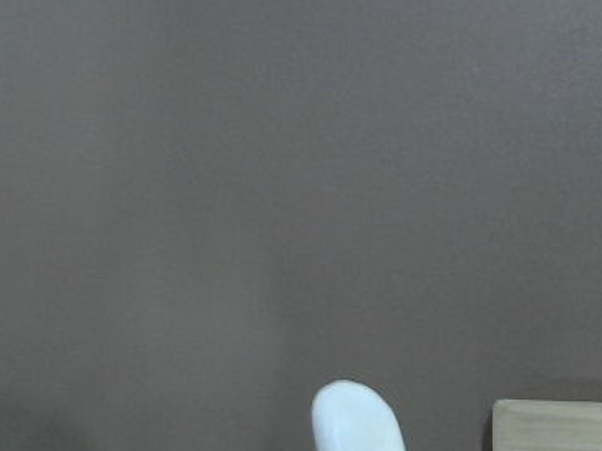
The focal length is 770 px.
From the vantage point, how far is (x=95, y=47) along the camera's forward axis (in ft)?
1.069

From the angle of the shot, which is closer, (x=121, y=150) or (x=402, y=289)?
(x=402, y=289)

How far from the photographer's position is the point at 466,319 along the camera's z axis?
0.924 ft

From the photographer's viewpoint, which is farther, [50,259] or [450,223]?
[50,259]

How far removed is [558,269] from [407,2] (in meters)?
0.117

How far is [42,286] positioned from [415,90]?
0.172 meters

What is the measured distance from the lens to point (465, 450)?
0.277m

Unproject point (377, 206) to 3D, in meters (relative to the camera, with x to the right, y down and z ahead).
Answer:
(0.029, -0.007, 0.293)

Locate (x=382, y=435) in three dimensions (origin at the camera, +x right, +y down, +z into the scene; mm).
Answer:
(14, 37, 135)

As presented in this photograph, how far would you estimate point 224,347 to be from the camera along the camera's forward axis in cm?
30.1

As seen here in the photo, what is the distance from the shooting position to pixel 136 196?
316 millimetres

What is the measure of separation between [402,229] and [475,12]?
8.7 cm

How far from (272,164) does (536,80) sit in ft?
0.345

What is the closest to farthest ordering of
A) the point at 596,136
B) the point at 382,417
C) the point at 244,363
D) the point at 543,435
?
1. the point at 382,417
2. the point at 543,435
3. the point at 596,136
4. the point at 244,363

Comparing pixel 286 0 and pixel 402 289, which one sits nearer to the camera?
pixel 402 289

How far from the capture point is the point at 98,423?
12.21 inches

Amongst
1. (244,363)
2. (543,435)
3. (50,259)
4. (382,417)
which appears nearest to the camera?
(382,417)

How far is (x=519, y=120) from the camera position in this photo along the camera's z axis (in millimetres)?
284

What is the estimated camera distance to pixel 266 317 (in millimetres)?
299

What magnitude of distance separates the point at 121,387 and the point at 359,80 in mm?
154

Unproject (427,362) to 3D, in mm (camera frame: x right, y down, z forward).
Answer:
(47, 51, 283)

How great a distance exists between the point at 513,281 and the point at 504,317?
0.014 m

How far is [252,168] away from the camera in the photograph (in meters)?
0.305
